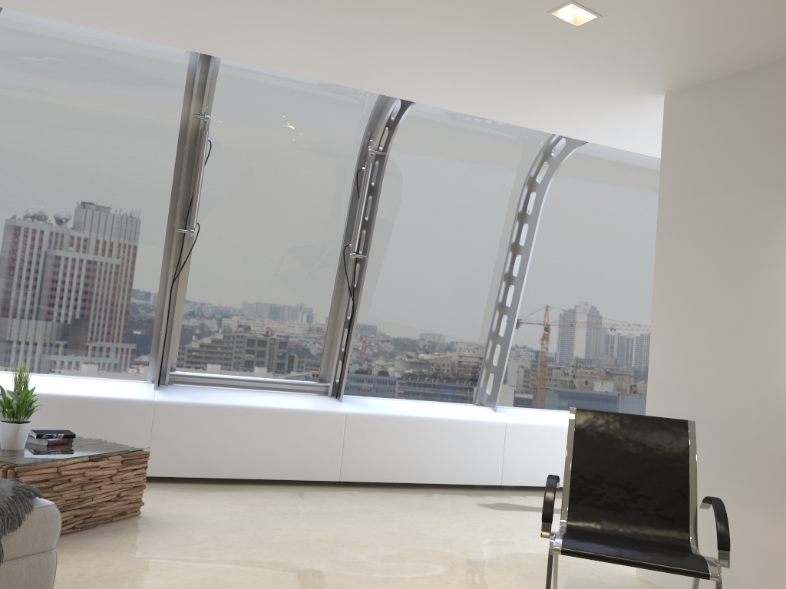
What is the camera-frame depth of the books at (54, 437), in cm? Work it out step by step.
Opposite edges: (28, 437), (75, 437)
Real size across the line of sight ~ 28.5 cm
Apparent size = 75 - 28 = 47 px
Focal length ~ 680 px
Depth = focal length * real size / apparent size = 680 * 28.5 / 47 = 412.3 cm
